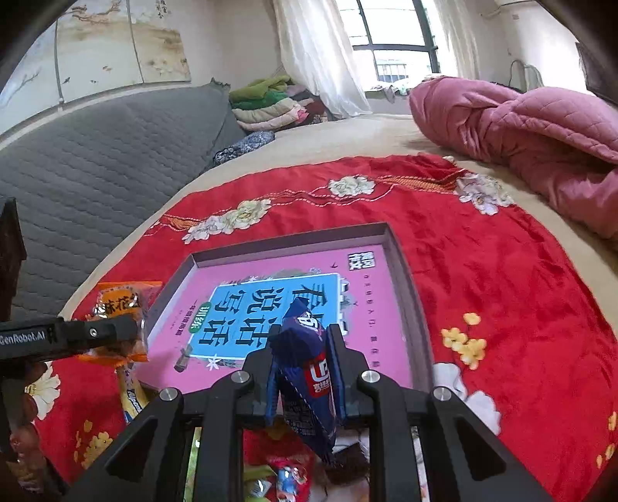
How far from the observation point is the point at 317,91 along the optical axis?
1986 mm

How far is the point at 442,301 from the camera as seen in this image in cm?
20.0

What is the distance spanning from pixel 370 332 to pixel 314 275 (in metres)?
0.106

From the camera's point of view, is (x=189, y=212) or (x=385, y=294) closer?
(x=385, y=294)

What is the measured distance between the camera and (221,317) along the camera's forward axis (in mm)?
260

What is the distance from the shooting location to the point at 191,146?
40.01 inches

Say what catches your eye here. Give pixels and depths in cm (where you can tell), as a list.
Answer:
- grey padded headboard [96, 162]
- dark blue snack packet [304, 370]: 8.7 cm
- orange bag [119, 301]: 14.3 cm
- box [406, 278]: 21.2 cm

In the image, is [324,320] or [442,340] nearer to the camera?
[442,340]

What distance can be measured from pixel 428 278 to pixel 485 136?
0.546 m

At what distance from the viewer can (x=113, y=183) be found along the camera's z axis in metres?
0.594

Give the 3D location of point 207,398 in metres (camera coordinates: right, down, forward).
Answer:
(-0.033, 0.042, 0.065)

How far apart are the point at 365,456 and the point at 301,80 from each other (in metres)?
2.769

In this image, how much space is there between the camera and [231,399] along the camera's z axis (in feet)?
0.216

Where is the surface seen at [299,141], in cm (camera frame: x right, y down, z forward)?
(-3.1, -63.0, 104.1)

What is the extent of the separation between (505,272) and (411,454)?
255 millimetres

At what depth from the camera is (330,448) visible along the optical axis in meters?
0.084

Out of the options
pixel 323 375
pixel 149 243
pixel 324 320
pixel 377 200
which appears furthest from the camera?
pixel 149 243

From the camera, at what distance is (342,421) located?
0.066 m
